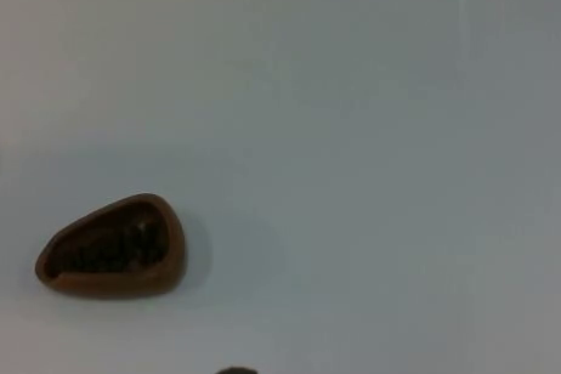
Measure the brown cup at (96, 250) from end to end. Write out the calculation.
Actual span ≈ 9.3 cm
Endpoints: (37, 259), (184, 238)
Span in the image = sqrt((184 - 37)^2 + (259 - 238)^2) = 148 px
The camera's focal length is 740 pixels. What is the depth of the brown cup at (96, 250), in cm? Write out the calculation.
Depth = focal length * actual span / span in the image = 740 * 9.3 / 148 = 46.5 cm
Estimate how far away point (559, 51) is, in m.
0.61
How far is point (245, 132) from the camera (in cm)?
57.1
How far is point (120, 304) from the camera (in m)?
0.47
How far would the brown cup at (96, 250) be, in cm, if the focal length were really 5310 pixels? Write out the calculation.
Depth = focal length * actual span / span in the image = 5310 * 9.3 / 148 = 333.7 cm
